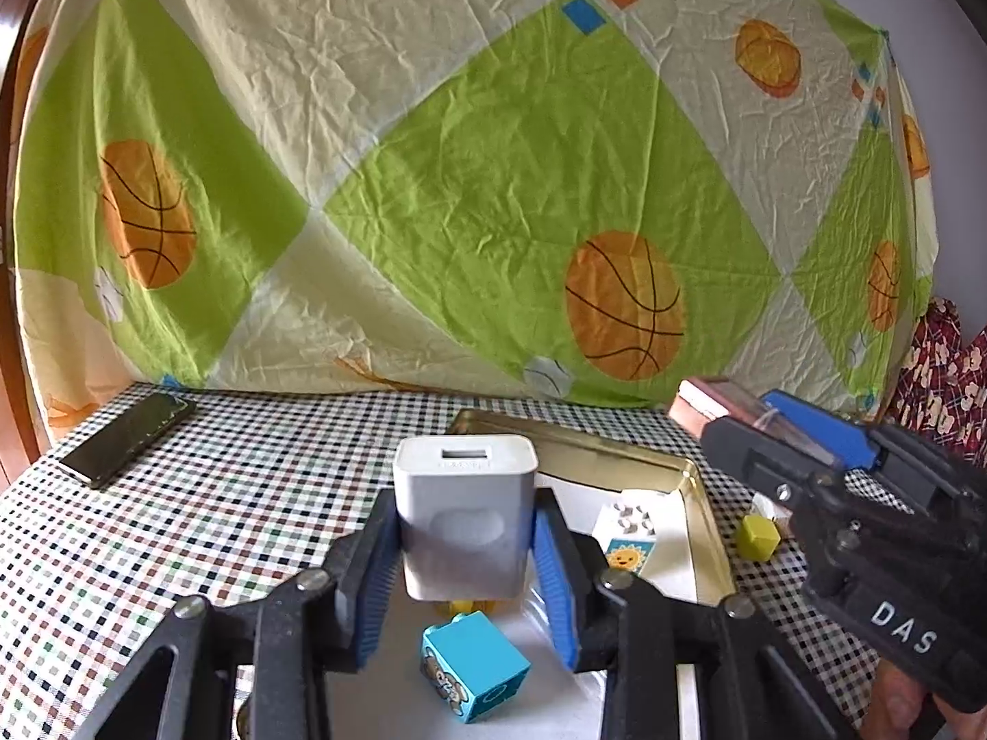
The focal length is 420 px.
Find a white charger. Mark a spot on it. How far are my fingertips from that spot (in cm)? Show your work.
Where the fingertips would meet: pixel (463, 503), depth ≈ 13.1 cm
White charger: pixel (465, 514), depth ≈ 10.5 cm
Forward = object depth - fingertip depth = 10.5 - 13.1 = -2.6 cm
Right of the fingertips ≈ 0.0 cm
Down from the fingertips ≈ -0.4 cm
Distance = √(forward² + right² + down²) = √((-2.6)² + 0.0² + (-0.4)²) = 2.6 cm
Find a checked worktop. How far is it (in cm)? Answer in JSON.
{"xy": [133, 542], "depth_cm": 20.7}
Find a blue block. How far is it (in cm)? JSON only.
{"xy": [472, 672], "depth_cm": 14.4}
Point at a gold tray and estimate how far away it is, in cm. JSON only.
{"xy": [698, 508], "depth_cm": 25.6}
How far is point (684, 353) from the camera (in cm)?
43.7
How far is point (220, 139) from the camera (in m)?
0.30
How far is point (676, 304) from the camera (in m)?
0.41
